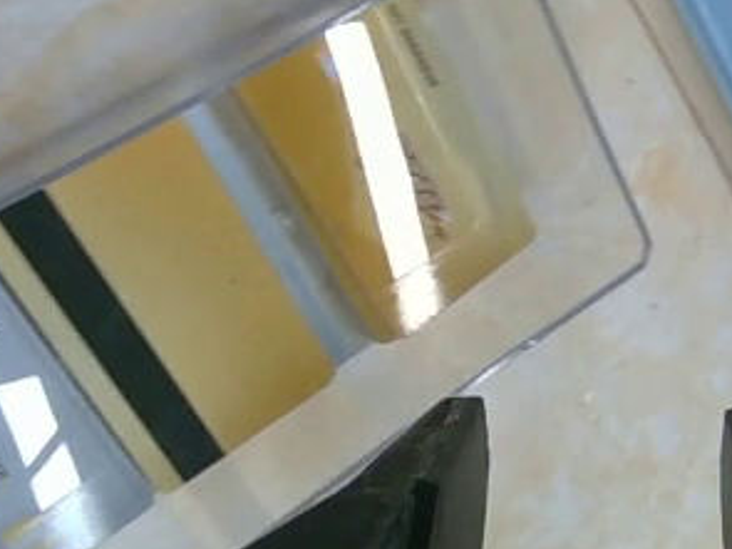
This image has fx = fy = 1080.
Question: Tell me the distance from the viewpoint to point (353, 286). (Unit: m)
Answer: Roughly 0.306 m

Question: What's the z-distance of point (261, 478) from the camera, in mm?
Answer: Roughly 315 mm

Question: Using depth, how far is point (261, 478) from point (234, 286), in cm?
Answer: Roughly 5.7 cm

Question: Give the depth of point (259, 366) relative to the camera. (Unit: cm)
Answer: Roughly 30.1 cm

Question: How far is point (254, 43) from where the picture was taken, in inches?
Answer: Roughly 11.8 in

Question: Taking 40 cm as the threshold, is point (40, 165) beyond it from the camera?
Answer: No

